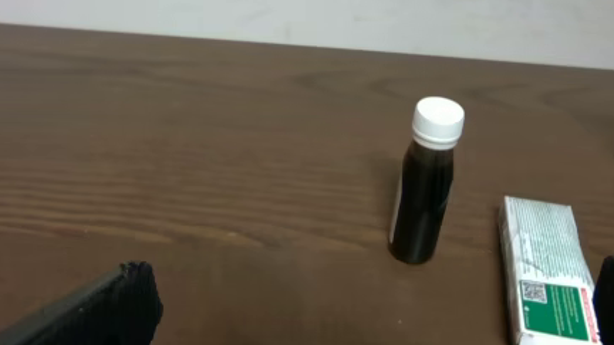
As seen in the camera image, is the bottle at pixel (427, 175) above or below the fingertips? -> In the camera image, the bottle at pixel (427, 175) is above the fingertips.
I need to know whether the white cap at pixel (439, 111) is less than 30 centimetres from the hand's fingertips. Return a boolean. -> true
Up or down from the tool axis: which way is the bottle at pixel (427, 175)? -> To aim directly at the bottle at pixel (427, 175), the end effector must shift, in its own frame, down.
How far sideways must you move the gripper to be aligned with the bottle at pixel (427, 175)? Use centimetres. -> Approximately 3.7 centimetres right.
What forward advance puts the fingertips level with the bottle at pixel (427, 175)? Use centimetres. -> About 16.7 centimetres.
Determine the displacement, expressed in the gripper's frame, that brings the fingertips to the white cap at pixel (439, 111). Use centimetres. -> It's 4.3 centimetres right, 4.3 centimetres down and 17.5 centimetres forward.
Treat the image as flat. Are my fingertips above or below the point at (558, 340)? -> In the image, the fingertips are above the point at (558, 340).
